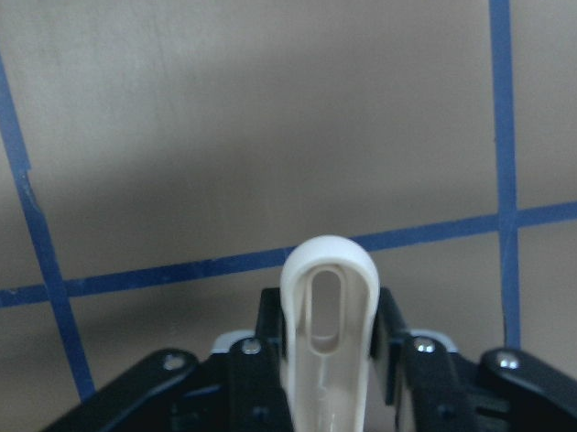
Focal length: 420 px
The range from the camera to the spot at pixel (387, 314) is 13.2 cm.
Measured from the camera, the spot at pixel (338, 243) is 14.2 cm away.
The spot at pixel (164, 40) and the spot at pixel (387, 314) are 16.5 cm apart.
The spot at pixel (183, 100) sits 21.2 cm from the camera.
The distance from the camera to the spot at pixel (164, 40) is 20.6 cm.
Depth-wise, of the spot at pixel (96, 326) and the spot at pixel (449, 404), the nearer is the spot at pixel (449, 404).
